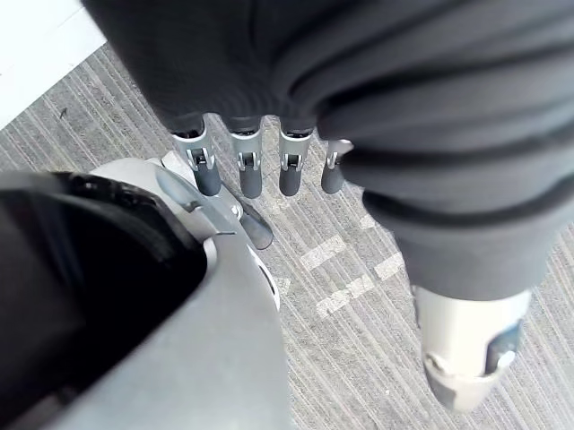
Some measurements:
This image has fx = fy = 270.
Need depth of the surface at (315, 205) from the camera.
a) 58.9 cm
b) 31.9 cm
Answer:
a
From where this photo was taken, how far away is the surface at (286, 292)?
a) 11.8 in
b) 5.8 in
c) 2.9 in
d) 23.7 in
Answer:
d
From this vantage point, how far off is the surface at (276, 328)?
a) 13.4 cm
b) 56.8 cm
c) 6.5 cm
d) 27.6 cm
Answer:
a
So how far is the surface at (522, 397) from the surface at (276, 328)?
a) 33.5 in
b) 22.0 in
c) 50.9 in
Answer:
a
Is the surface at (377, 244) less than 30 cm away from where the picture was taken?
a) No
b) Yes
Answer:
a
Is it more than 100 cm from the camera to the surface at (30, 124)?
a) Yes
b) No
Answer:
b
